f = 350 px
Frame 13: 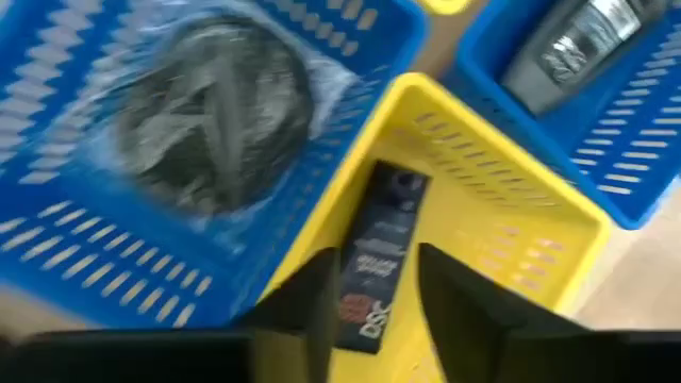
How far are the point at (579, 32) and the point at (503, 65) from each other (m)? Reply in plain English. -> The straight-line distance between the point at (579, 32) and the point at (503, 65) is 0.04 metres.
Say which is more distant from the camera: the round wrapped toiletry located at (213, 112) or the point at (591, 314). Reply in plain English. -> Comparing how far the round wrapped toiletry located at (213, 112) and the point at (591, 314) are from the camera, the farther is the point at (591, 314).
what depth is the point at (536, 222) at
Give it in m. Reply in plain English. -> The z-distance from the camera to the point at (536, 222) is 0.17 metres.
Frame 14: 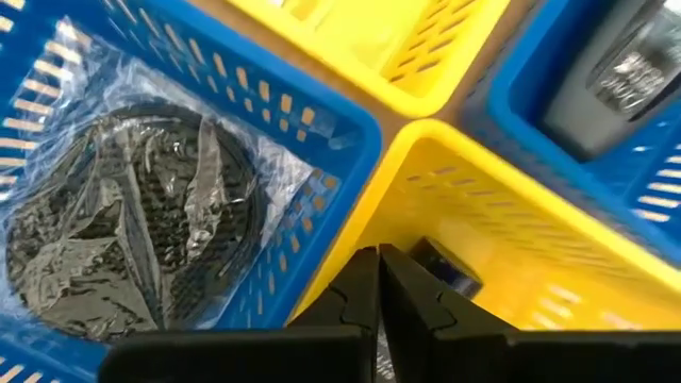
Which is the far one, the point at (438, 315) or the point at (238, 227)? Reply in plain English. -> Of the point at (438, 315) and the point at (238, 227), the camera is farther from the point at (238, 227).
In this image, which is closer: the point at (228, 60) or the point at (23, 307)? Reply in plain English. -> Comparing the point at (228, 60) with the point at (23, 307), the nearer to the camera is the point at (228, 60).
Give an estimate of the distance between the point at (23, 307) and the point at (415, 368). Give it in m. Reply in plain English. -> A string stretched from the point at (23, 307) to the point at (415, 368) would measure 0.15 metres.
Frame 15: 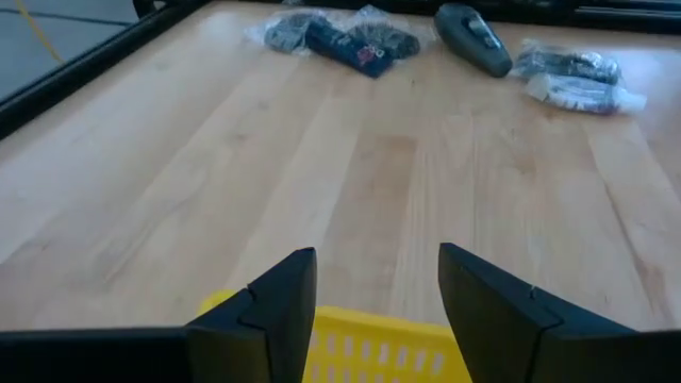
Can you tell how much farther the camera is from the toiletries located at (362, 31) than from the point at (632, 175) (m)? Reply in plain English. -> From the viewpoint, the toiletries located at (362, 31) are farther than the point at (632, 175) by approximately 0.15 metres.
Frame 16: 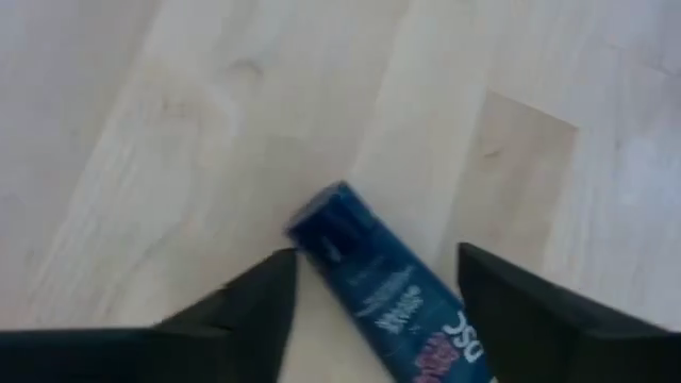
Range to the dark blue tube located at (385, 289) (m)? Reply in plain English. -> The estimated depth of the dark blue tube located at (385, 289) from the camera is 0.10 metres.
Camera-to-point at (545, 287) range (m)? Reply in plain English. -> From the viewpoint of this photo, the point at (545, 287) is 0.07 metres away.
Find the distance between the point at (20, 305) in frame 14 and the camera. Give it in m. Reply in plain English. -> The estimated depth of the point at (20, 305) in frame 14 from the camera is 0.13 metres.
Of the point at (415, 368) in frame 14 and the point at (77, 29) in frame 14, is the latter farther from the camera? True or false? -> True
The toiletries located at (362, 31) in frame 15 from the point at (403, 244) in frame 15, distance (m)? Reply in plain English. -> The actual distance between the toiletries located at (362, 31) in frame 15 and the point at (403, 244) in frame 15 is close to 0.30 metres.
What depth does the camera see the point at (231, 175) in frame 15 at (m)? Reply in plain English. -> The point at (231, 175) in frame 15 lies at roughly 0.27 metres from the camera.
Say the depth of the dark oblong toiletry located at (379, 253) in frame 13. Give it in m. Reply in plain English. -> Judging by eye, the dark oblong toiletry located at (379, 253) in frame 13 is 0.17 metres from the camera.
